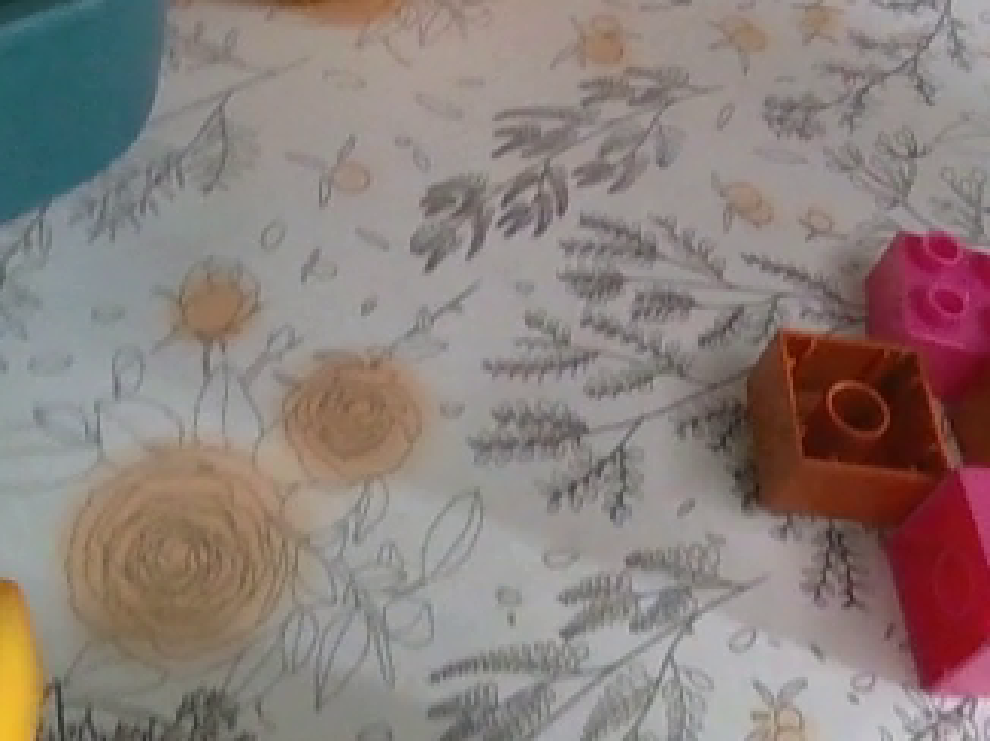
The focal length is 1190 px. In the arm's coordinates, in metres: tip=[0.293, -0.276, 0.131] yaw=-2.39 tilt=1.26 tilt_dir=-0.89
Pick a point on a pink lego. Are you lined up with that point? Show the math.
Pink lego: at (967, 551)
Going straight down, the gripper lands: below the image
Error right in the image ≈ 0.100 m
Error up in the image ≈ 0.064 m
Image right, in the arm's axes = (cos(yaw), sin(yaw)) = (cos(-2.39), sin(-2.39)) = (-0.731, -0.683)
Image up, in the arm's axes = (-sin(yaw), cos(yaw)) = (0.683, -0.731)
Move = error right × image right + error up × image up = 0.100 × (-0.731, -0.683) + 0.064 × (0.683, -0.731) = (-0.029, -0.115) m
Target = tip + move = (0.293, -0.276) + (-0.029, -0.115) = (0.264, -0.391) m
Distance to move = √((-0.029)² + (-0.115)²) = 0.119 m
Lined up (within 0.02 m)? 0.119 ≥ 0.02, so no
